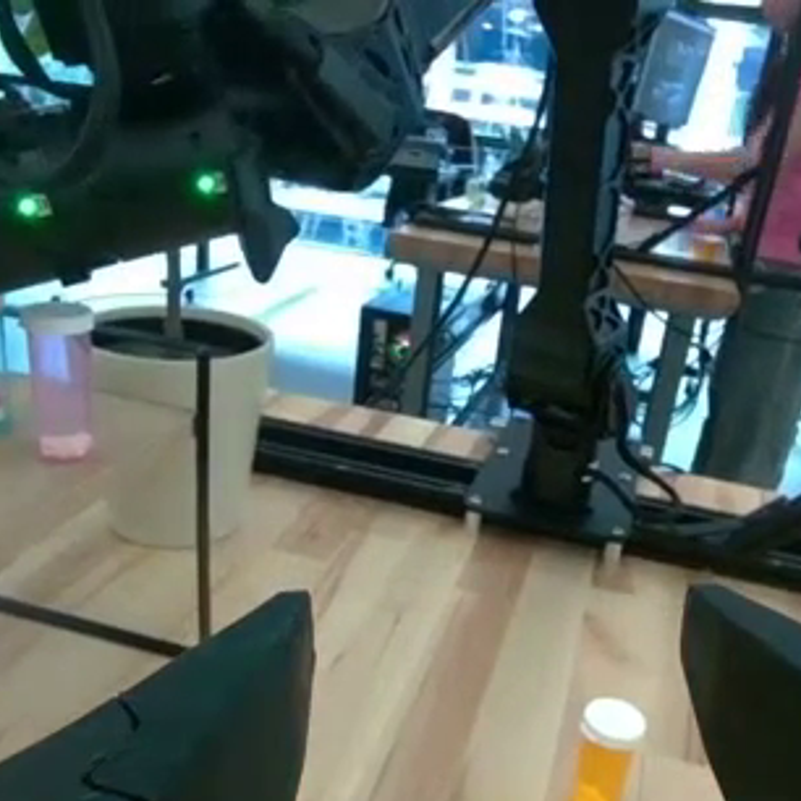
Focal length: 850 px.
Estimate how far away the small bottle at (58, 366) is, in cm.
34.0
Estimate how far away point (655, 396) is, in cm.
203.1
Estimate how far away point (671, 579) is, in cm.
61.5
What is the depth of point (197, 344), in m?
0.604
